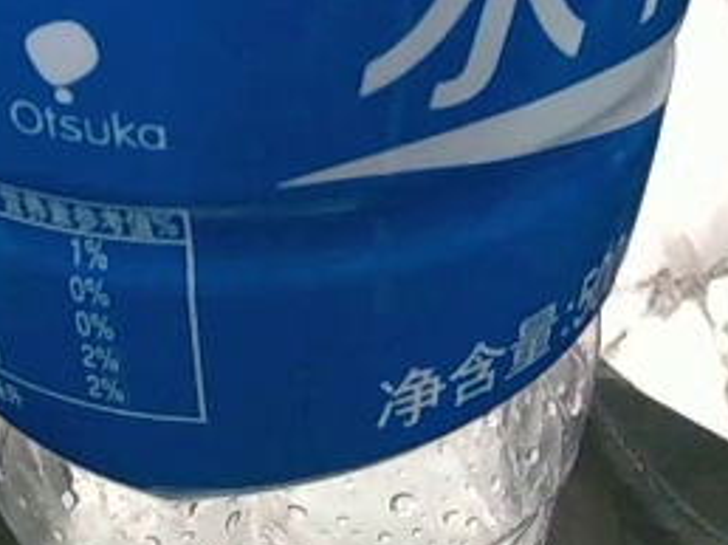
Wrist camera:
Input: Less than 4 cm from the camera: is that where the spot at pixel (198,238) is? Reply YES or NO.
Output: NO
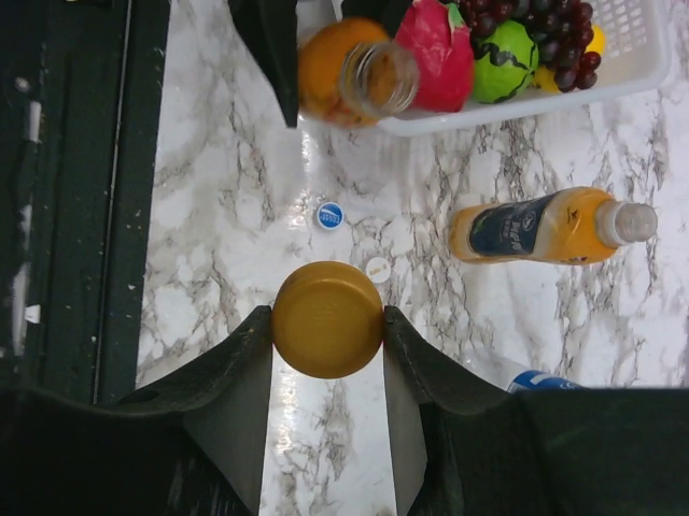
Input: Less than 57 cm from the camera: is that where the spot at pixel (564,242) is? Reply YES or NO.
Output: YES
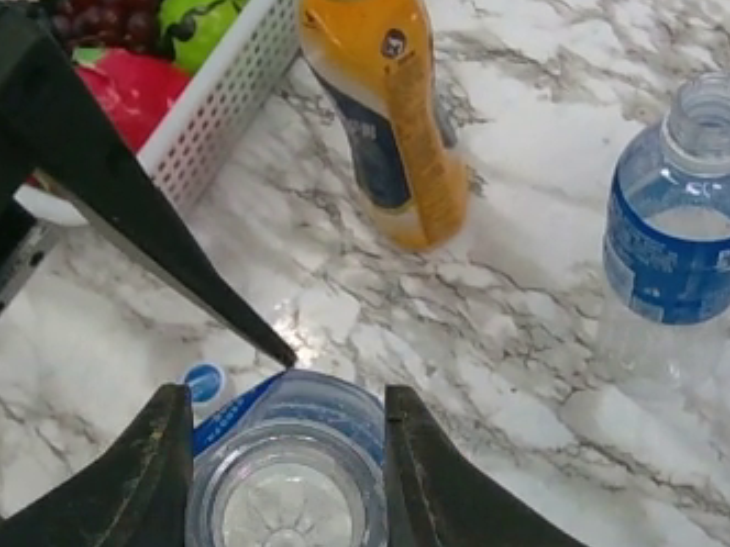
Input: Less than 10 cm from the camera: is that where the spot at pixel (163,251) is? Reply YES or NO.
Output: NO
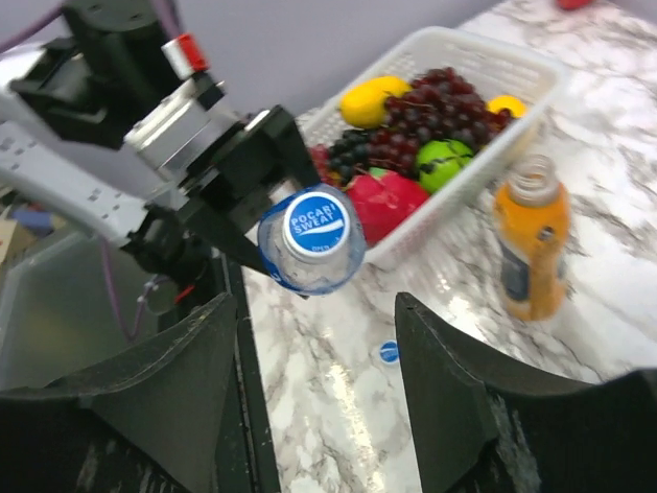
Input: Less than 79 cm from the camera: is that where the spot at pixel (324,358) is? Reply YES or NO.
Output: YES
